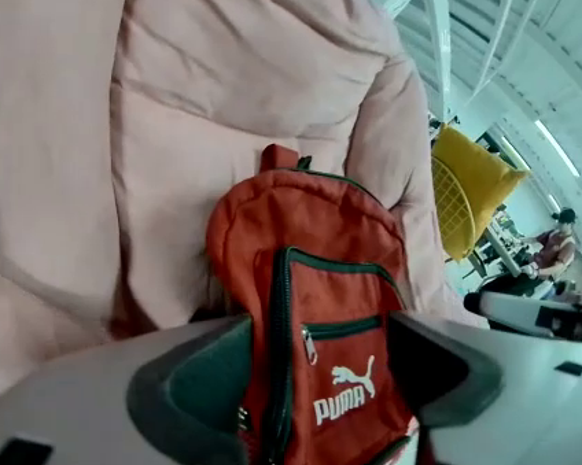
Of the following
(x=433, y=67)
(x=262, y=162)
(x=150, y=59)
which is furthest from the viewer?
(x=433, y=67)

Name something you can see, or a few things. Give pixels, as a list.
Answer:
- backpack [306, 272]

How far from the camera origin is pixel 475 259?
1.639 m

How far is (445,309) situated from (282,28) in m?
0.473

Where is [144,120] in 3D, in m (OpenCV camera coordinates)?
(-0.124, -0.089, 0.142)

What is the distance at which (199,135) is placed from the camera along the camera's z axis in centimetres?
18.7

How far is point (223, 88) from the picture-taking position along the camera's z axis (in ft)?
0.546

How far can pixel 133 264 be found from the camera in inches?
6.55

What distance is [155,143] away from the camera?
157 millimetres

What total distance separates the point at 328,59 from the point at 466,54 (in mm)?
1563

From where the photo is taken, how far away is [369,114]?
0.307m

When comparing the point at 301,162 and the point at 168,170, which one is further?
the point at 301,162

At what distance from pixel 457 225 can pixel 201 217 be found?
85.1 cm

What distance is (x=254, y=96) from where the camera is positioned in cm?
18.7

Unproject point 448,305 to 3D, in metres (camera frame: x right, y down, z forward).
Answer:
(0.284, 0.143, 0.311)

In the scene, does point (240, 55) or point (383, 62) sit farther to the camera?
point (383, 62)

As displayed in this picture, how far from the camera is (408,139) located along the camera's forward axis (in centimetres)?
31.6

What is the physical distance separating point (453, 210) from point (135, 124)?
2.934 feet
